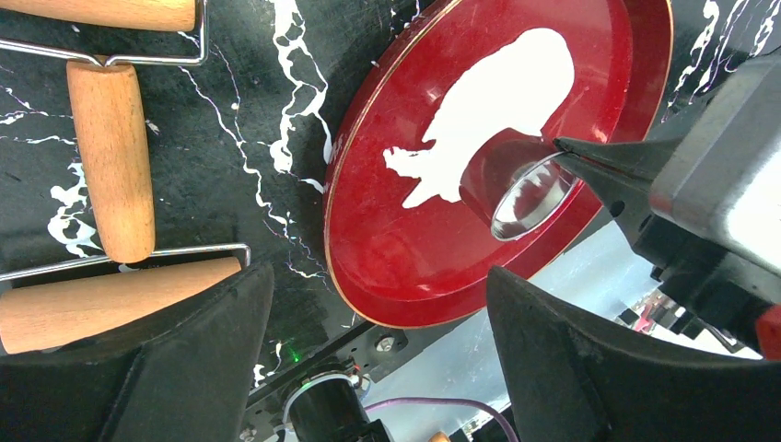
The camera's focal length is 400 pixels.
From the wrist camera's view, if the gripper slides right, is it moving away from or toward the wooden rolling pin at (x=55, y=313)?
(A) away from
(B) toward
(A)
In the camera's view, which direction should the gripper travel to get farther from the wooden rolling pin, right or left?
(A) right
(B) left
(A)
